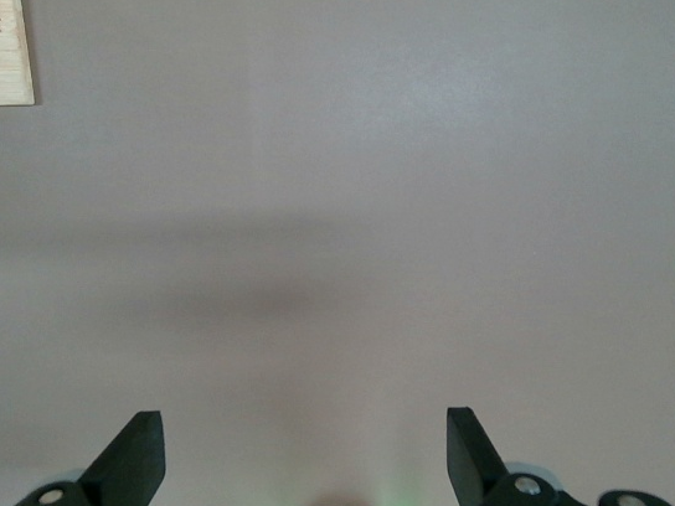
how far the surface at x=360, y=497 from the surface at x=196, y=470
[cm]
approximately 25.1 centimetres
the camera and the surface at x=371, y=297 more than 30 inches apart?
no
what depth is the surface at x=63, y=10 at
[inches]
approximately 23.0 inches
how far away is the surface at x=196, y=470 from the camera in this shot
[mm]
approximately 728 millimetres
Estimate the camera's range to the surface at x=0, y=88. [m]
approximately 0.599 metres
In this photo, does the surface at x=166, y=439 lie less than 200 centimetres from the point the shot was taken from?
yes
